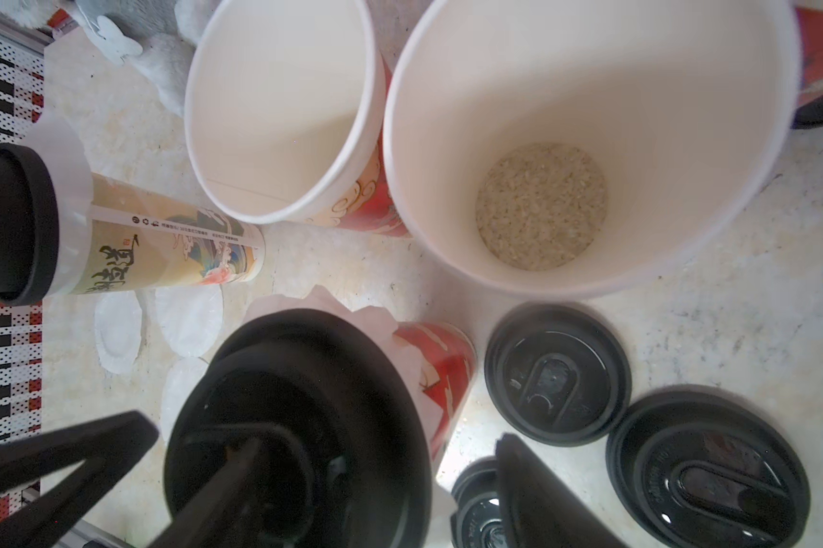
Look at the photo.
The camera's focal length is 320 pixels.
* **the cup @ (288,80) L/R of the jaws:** left
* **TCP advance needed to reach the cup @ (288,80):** 12.1 cm
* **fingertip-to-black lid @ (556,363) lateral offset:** 11.5 cm to the right
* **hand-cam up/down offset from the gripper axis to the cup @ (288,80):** 10.0 cm up
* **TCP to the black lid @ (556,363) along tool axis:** 10.6 cm
